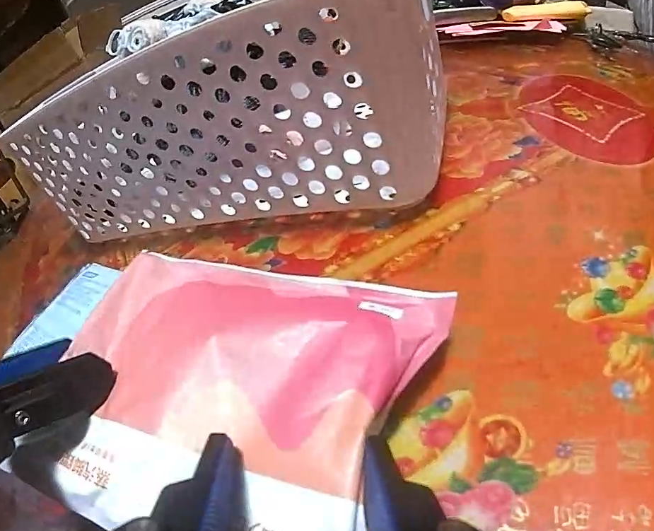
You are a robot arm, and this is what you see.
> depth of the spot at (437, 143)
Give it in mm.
213 mm
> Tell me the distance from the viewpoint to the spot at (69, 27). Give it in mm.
417 mm
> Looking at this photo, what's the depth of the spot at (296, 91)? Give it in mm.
174 mm
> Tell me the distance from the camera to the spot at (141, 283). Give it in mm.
174 mm
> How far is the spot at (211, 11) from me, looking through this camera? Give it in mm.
217 mm
